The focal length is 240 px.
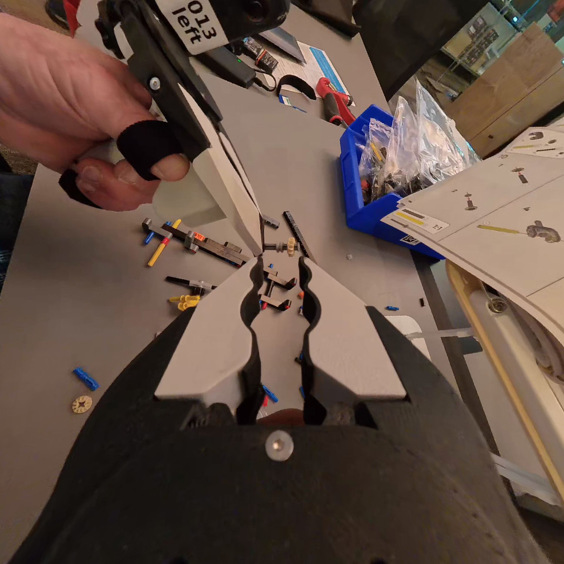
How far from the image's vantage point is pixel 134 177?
0.531 feet

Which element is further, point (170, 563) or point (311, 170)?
point (311, 170)

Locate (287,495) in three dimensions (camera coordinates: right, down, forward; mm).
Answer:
(1, 39, 43)

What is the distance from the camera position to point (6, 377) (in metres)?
0.185

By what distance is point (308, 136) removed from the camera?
0.481 meters

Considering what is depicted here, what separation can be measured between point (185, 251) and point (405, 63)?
3.451ft

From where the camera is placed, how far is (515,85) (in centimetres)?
222.0

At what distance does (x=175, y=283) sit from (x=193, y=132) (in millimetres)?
178

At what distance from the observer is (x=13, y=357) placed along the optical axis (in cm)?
19.1

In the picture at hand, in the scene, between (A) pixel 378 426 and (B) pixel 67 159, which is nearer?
(A) pixel 378 426

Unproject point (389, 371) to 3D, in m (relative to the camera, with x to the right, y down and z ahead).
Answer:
(0.031, 0.026, 0.069)

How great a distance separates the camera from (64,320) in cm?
21.3

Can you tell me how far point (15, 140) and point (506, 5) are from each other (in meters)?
6.208

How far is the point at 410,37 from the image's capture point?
0.814 m

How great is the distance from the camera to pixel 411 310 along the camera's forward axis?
0.421m

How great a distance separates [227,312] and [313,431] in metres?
0.051

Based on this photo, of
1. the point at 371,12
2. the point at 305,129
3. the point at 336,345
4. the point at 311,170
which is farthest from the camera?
the point at 371,12

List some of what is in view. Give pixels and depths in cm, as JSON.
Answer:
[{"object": "gear", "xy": [291, 246], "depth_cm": 15.2}, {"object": "blue bin", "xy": [360, 213], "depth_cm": 38.3}, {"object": "axle", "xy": [272, 246], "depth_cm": 15.3}]
